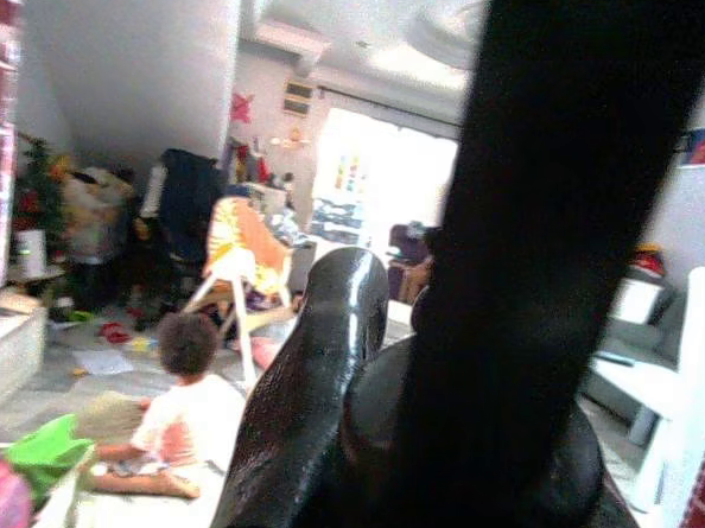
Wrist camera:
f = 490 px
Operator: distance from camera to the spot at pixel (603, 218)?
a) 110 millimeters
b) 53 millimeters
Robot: b
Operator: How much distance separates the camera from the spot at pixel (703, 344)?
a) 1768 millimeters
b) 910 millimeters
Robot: b
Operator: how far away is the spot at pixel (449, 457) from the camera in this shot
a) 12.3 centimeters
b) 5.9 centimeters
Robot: b
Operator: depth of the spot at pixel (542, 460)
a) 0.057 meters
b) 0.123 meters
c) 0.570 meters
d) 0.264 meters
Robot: a
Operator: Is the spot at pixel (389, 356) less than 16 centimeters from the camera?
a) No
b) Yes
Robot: b
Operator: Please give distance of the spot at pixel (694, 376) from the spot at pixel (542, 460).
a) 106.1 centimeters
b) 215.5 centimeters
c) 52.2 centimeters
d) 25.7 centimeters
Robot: a
